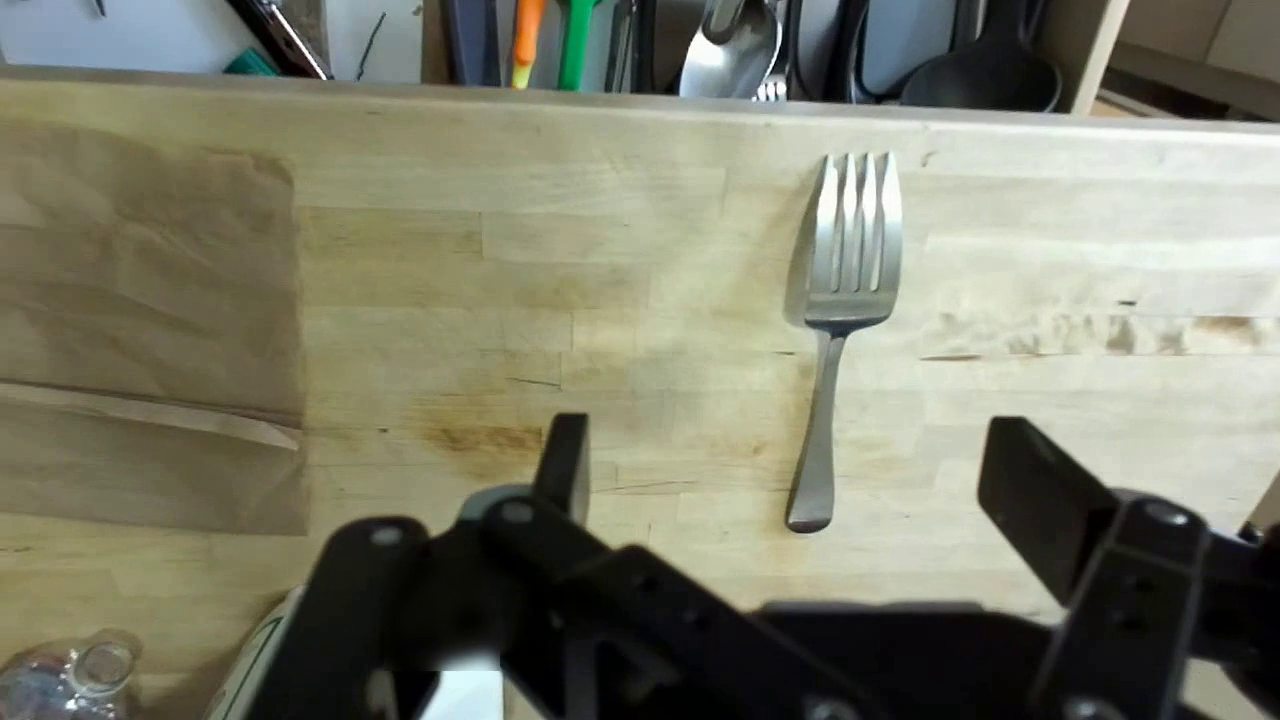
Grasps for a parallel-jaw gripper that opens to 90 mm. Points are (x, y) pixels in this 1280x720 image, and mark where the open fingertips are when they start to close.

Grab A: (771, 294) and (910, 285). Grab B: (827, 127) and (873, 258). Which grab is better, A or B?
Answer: A

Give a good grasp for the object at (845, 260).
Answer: [[776, 281], [908, 273]]

